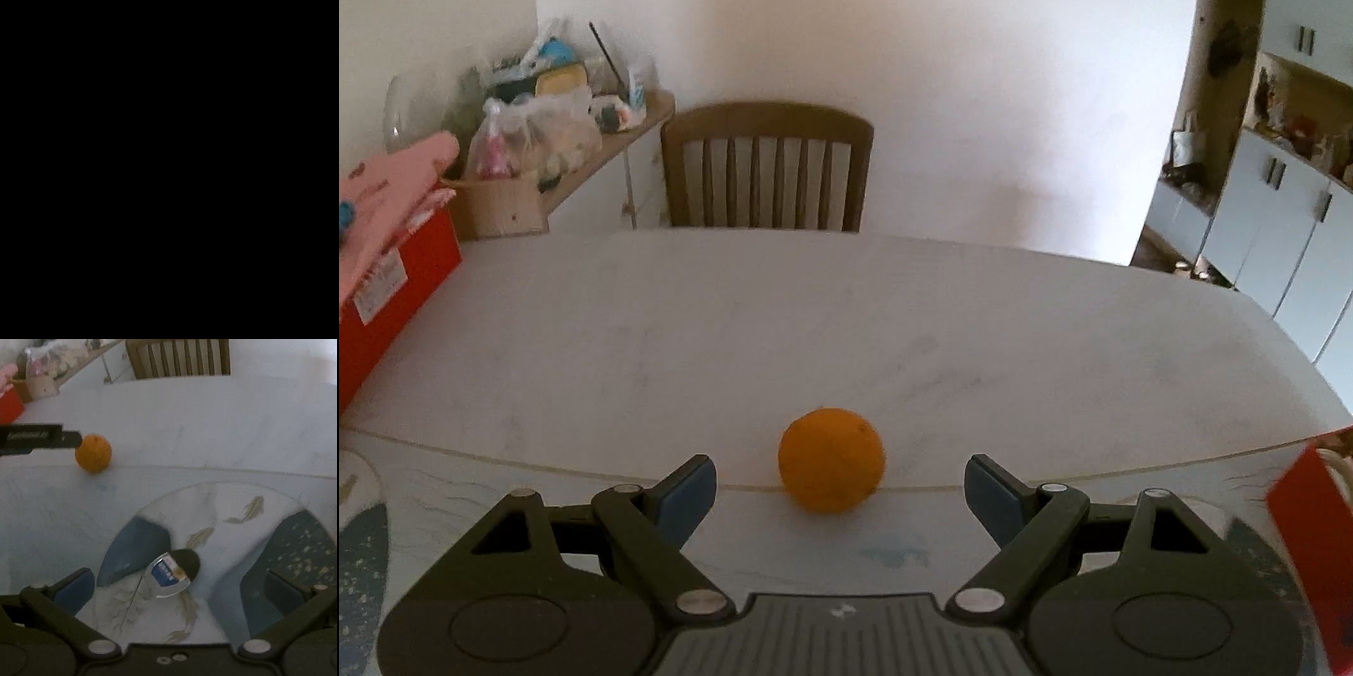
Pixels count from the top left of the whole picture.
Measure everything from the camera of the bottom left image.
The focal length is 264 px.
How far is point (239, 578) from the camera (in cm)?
22.9
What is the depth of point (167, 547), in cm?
26.5
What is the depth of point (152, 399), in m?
0.486
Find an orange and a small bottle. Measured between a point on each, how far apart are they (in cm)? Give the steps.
Orange: pixel (93, 453), depth ≈ 33.9 cm
Small bottle: pixel (175, 571), depth ≈ 22.8 cm
Gap across the image ≈ 17.4 cm
Depth gap = 33.9 - 22.8 = 11.1 cm
Total distance = √(gap across the image² + depth gap²) = √(17.4² + 11.1²) = 20.6 cm
